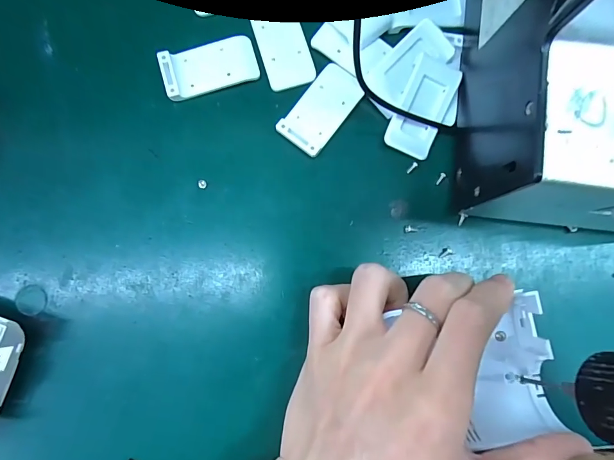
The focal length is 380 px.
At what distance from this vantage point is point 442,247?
21.9cm

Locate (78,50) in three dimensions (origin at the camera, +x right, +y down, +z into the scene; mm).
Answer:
(-139, -109, 224)

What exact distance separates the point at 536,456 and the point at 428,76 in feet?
0.637

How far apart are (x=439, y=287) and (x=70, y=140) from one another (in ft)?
0.710

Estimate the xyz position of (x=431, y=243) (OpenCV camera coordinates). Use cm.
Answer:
(7.1, 0.8, 21.9)

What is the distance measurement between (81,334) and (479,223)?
9.17 inches

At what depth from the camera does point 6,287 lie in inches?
8.16

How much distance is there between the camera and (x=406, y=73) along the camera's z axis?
218 millimetres

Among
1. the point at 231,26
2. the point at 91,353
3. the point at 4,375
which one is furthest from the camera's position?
the point at 231,26

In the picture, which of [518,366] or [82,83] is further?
[82,83]

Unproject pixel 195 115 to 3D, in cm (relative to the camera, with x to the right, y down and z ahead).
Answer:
(-6.6, -6.7, 22.0)

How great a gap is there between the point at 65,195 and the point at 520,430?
0.269 meters

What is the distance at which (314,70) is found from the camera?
226 mm

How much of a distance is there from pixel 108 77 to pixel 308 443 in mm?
228

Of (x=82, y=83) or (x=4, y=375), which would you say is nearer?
(x=4, y=375)

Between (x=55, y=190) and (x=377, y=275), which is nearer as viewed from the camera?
(x=377, y=275)

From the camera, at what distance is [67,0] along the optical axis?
228mm

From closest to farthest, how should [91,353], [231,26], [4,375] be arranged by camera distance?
[4,375] < [91,353] < [231,26]

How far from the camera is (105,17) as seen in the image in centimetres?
22.5

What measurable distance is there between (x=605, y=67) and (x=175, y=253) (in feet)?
0.689

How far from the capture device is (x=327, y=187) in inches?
8.72

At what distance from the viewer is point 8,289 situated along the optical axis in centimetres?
20.6

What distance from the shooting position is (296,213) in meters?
0.218
